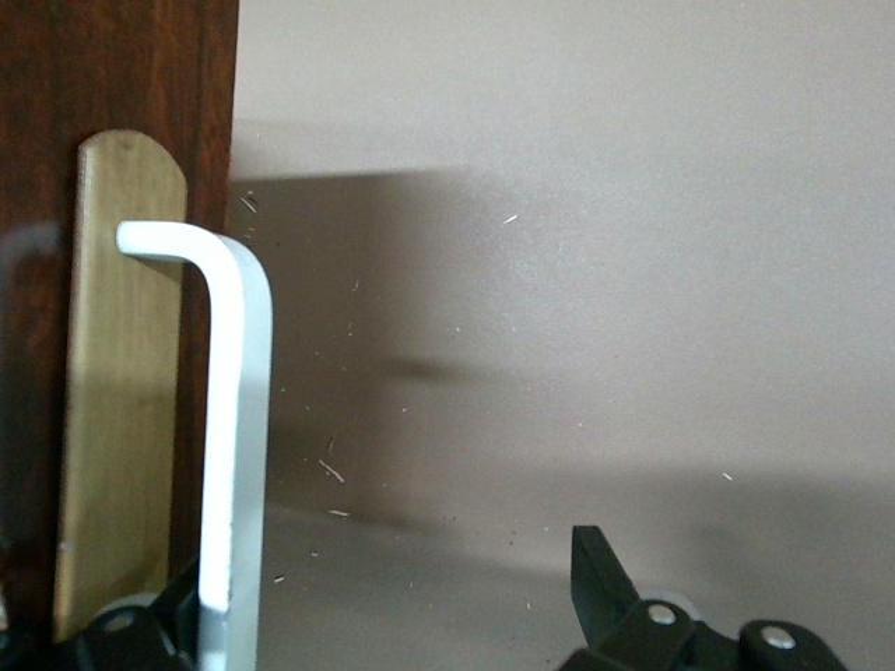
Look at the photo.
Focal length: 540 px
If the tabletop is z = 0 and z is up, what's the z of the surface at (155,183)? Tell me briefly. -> It's 148 mm up.
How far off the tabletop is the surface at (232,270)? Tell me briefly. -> It's 157 mm up.
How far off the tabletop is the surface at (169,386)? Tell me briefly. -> It's 140 mm up.
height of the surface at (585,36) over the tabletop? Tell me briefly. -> Its height is 0 mm.
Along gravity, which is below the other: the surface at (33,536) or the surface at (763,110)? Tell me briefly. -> It's the surface at (763,110).
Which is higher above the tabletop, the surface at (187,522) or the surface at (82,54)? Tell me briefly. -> The surface at (82,54) is higher.
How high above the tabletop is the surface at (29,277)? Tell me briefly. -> Its height is 169 mm.
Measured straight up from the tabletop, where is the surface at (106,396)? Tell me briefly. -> Its height is 156 mm.
